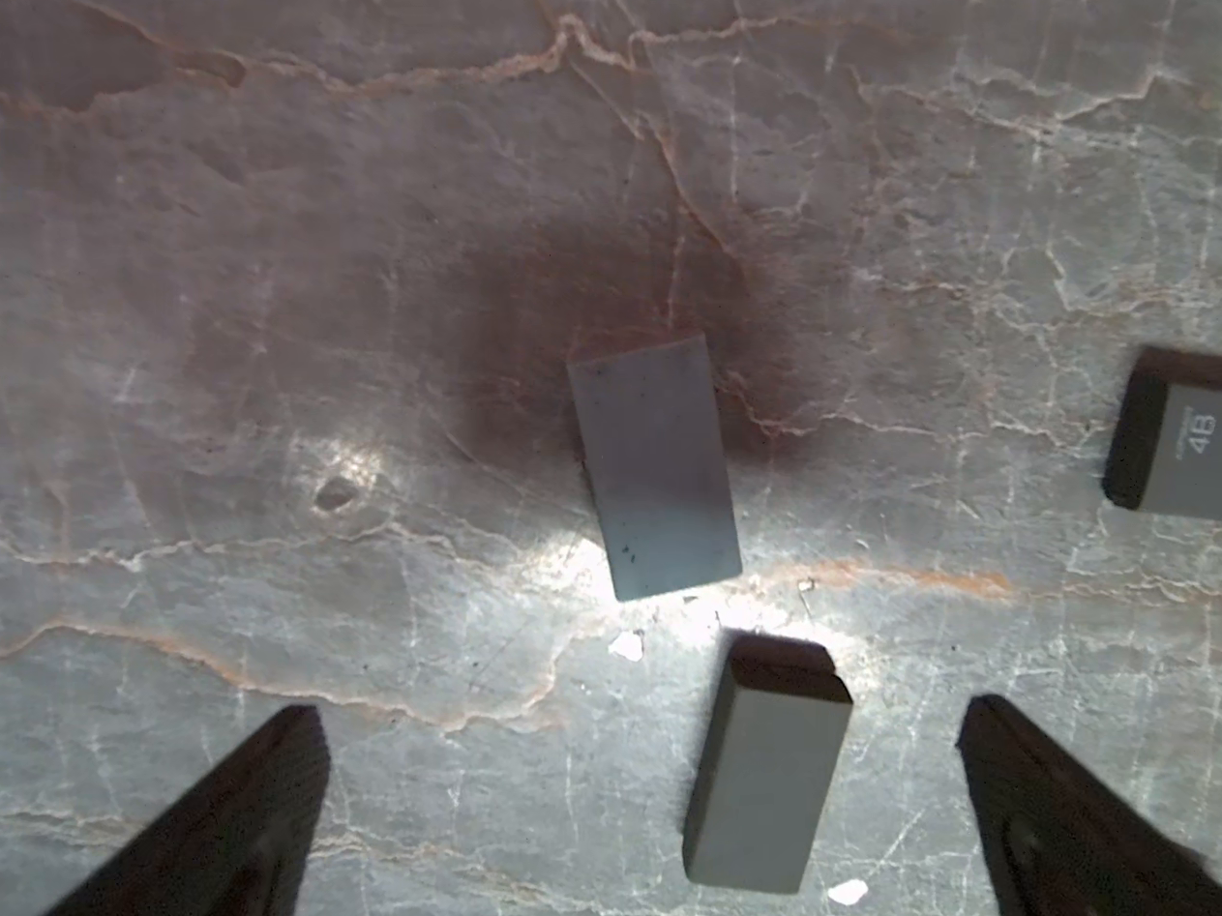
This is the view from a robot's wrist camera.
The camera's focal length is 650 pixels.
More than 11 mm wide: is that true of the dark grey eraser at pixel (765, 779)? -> Yes.
